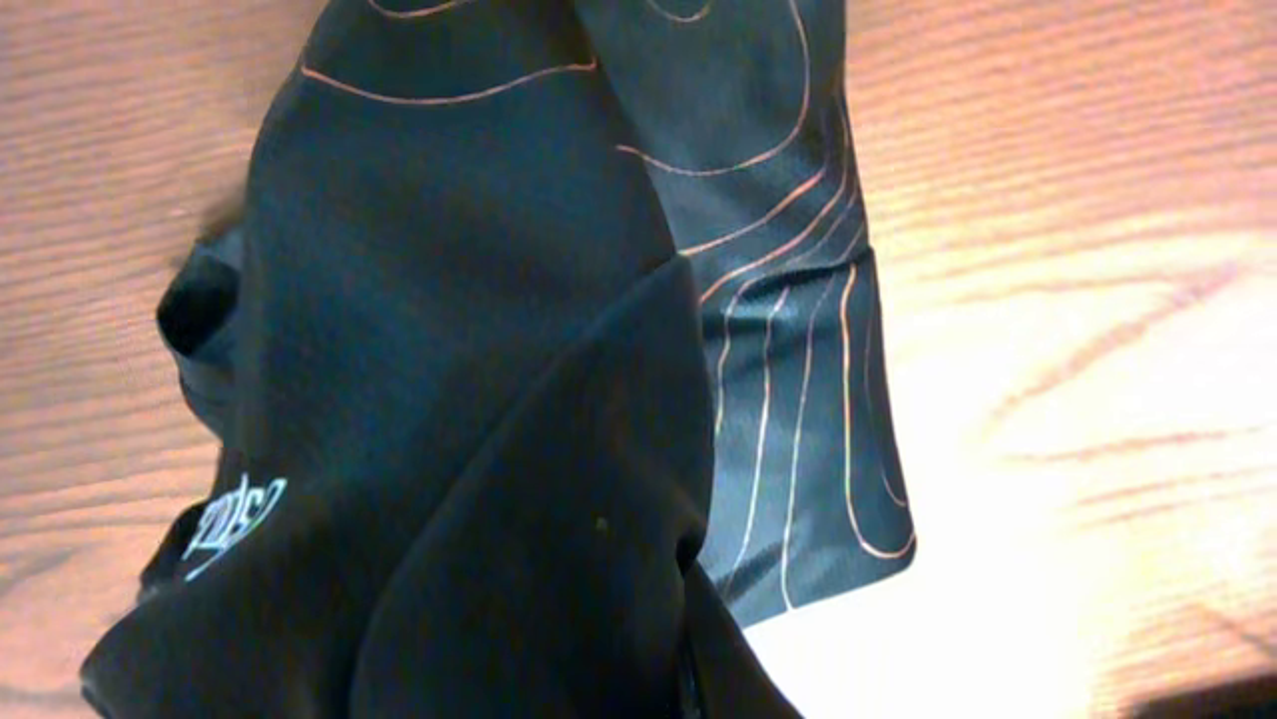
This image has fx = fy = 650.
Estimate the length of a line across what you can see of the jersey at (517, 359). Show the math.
True span ≈ 22.2 cm
Edge pixels: (178, 359), (882, 359)
Apparent span = 882 − 178 = 704 px
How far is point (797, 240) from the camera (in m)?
0.184
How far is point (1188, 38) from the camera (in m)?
0.193
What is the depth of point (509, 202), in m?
0.138
